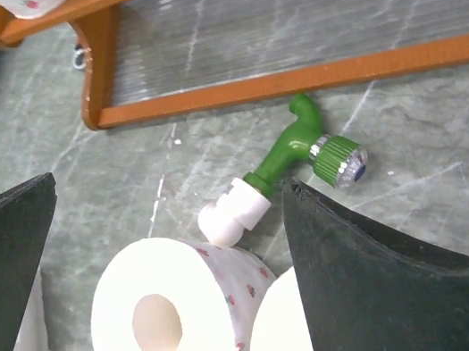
<question>If a laser pointer's dot moved from the plain white roll at x=280, y=330 to the white paper towel roll at x=182, y=288 on a screen displaying this picture, would it travel right or left? Answer in JSON.</question>
<answer>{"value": "left"}</answer>
<question>Is pulling the plain white roll at x=280, y=330 to the left in the photo a way to move it away from the white paper towel roll at x=182, y=288? Answer in JSON.</question>
<answer>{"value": "no"}</answer>
